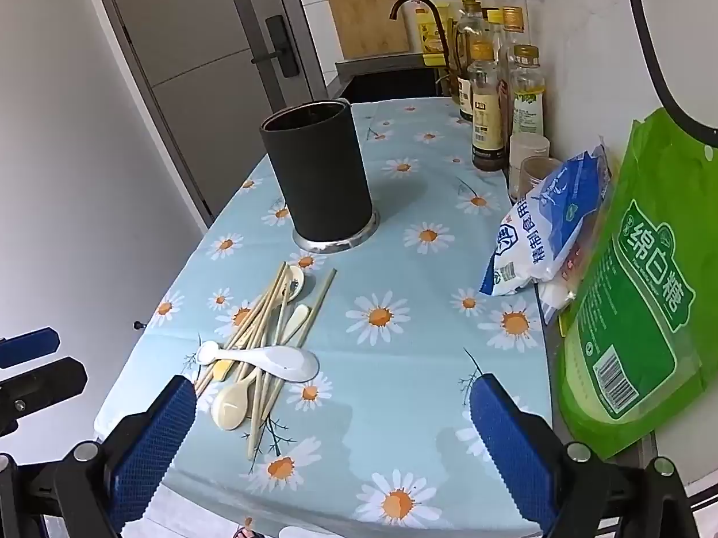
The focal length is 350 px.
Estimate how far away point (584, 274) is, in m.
0.243
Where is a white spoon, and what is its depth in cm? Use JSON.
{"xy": [294, 364], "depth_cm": 31.8}
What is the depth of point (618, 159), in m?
0.208
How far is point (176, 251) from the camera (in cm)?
185.8
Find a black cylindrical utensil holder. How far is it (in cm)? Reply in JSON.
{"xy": [310, 142], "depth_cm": 34.9}
